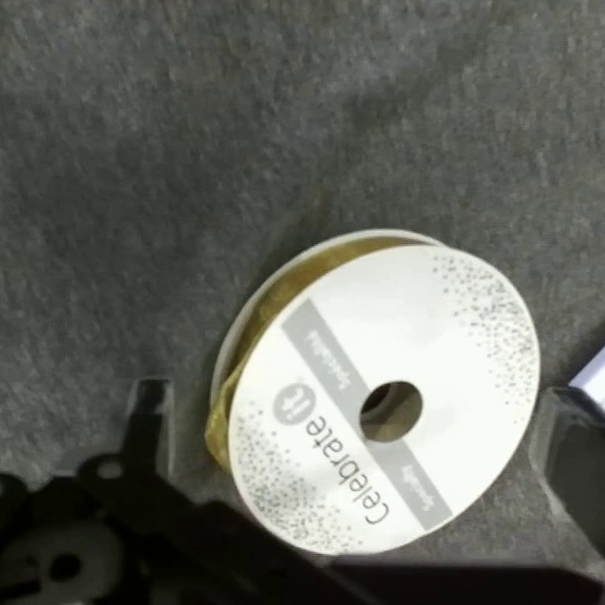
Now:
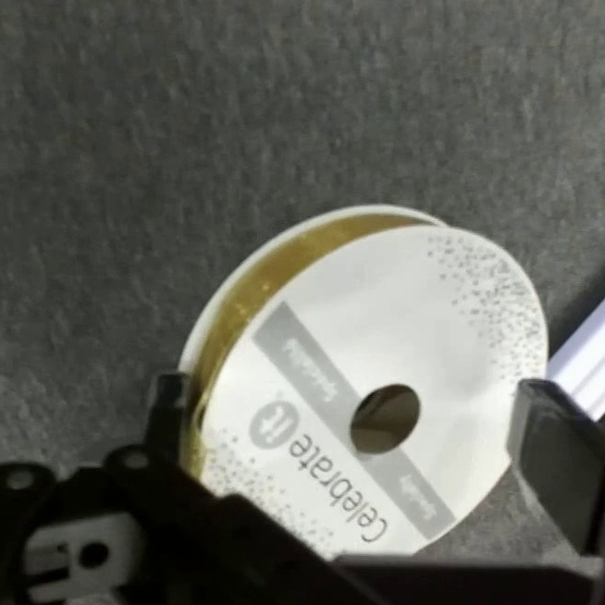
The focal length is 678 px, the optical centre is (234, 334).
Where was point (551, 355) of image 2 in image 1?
[578, 368]
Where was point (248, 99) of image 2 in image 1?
[299, 158]
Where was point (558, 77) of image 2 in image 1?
[567, 132]
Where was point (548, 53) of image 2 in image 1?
[556, 113]
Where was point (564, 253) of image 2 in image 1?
[587, 282]
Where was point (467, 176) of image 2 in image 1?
[488, 215]
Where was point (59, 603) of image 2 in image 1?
on the gripper
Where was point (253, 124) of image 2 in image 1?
[303, 176]
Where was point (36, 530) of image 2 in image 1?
on the gripper
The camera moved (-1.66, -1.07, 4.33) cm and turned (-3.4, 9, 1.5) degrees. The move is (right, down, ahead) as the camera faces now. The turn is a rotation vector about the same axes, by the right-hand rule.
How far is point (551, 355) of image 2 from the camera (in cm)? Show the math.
In image 1: (578, 368)
Lens distortion: small
Without the rotation = (578, 368) rotated by (3.4, -9, -1.5) degrees = (453, 320)
Disparity in x = 453 - 551 = -98 px
Pixels from centre = 453 - 234 = 219 px
Depth = (focal length * move right - pixels from centre * move ahead) / disparity = (678 * (-1.66) - 219 * 4.33) / (-98) = (-1125.48 - 948.27) / (-98) = -2073.75 / (-98) = 21.2 cm
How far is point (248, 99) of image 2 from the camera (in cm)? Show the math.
In image 1: (299, 158)
Lens distortion: small
Without the rotation = (299, 158) rotated by (3.4, -9, -1.5) degrees = (187, 114)
Disparity in x = 187 - 248 = -61 px
Pixels from centre = 187 - 234 = -47 px
Depth = (focal length * move right - pixels from centre * move ahead) / disparity = (678 * (-1.66) - (-47) * 4.33) / (-61) = (-1125.48 - (-203.51)) / (-61) = -921.97 / (-61) = 15.1 cm
